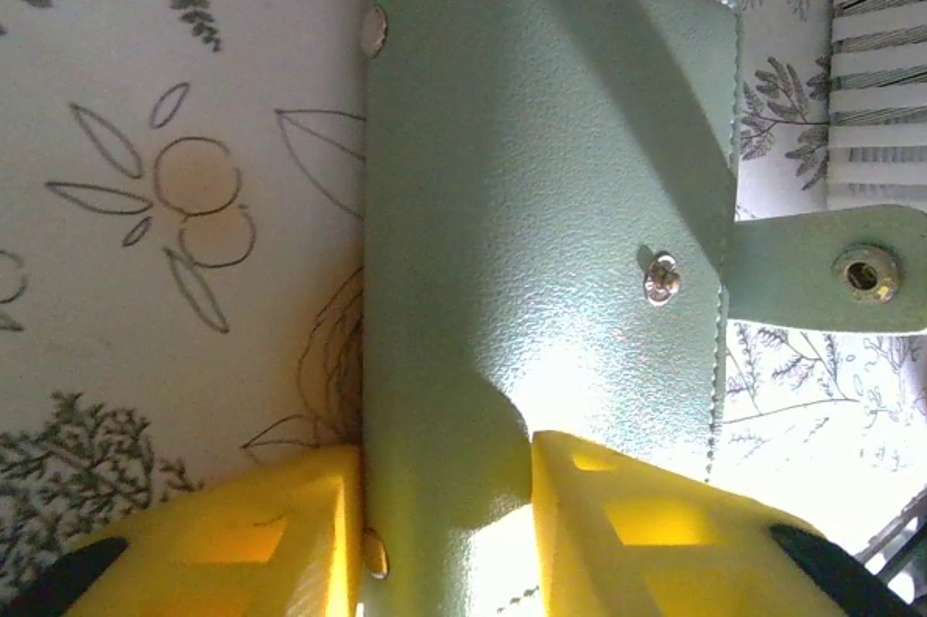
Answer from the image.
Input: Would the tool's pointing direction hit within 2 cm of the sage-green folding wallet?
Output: No
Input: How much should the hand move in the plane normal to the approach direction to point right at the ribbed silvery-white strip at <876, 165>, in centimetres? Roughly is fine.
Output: 12 cm to the right, 2 cm up
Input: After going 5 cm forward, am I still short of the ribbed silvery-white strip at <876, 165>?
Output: Yes
